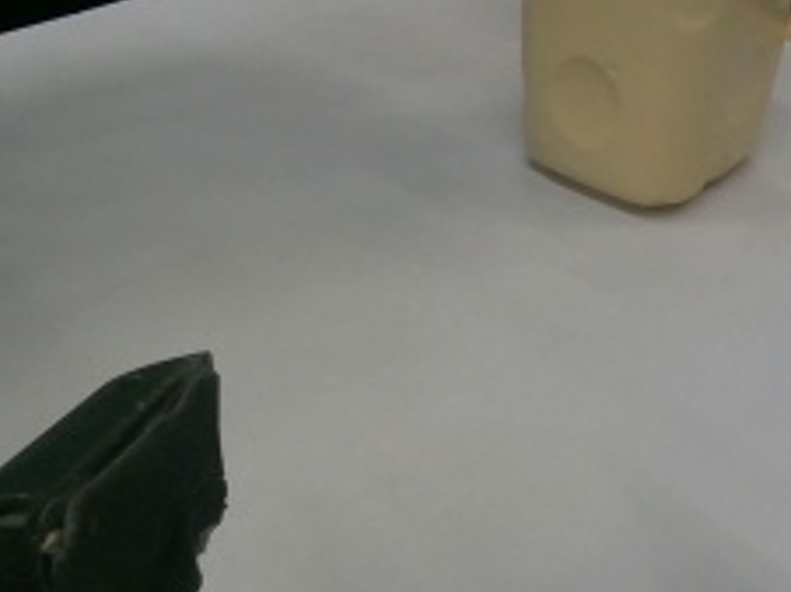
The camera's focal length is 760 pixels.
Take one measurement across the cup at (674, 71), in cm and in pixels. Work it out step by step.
Actual size ≈ 9.6 cm
Opposite edges: (523, 71), (775, 71)
Size in pixels = 775 − 523 = 252 px
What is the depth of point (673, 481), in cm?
20.7
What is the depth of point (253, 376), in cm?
24.6
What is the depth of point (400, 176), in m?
0.331
